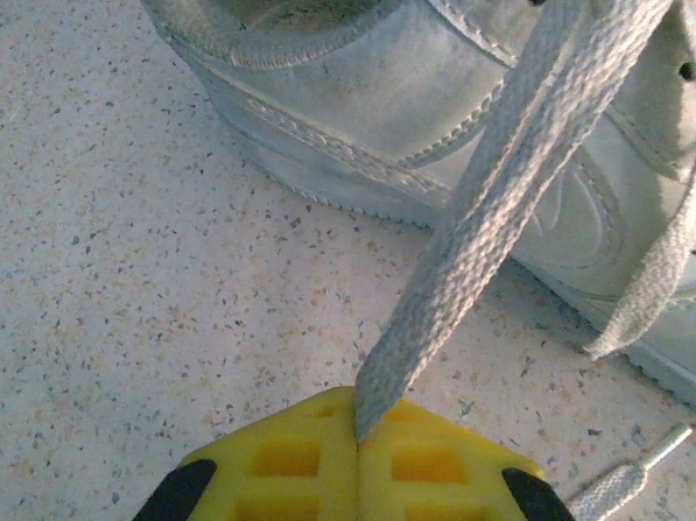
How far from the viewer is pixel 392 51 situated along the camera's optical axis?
0.273 ft

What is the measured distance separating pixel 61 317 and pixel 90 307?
0.049 ft

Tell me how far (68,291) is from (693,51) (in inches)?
8.82

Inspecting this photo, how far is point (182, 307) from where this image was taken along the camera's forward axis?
0.183 meters

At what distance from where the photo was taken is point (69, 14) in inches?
9.97

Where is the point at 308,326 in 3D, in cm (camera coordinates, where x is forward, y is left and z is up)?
(16.8, 1.5, -2.4)

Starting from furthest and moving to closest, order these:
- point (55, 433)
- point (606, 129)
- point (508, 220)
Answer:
point (55, 433) → point (606, 129) → point (508, 220)

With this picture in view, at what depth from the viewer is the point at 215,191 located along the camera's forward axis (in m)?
0.195

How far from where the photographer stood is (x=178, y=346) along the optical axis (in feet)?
0.586

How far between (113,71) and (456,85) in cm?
21.4

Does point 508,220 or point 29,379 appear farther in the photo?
point 29,379

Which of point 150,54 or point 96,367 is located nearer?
point 96,367

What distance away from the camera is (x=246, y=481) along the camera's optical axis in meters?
0.061

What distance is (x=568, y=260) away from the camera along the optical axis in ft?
0.371

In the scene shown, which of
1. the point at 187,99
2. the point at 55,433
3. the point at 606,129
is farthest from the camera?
the point at 187,99

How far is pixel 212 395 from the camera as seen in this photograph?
17.0 cm

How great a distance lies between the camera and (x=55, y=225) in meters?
0.212

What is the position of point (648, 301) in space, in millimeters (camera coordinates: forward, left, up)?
(99, -66, -9)

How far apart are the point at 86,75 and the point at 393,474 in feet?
0.838

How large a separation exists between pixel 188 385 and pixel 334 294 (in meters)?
0.066

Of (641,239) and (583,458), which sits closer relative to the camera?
(641,239)

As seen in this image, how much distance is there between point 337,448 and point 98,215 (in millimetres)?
184

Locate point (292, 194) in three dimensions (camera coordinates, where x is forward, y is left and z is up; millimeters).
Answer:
(186, 23, 27)
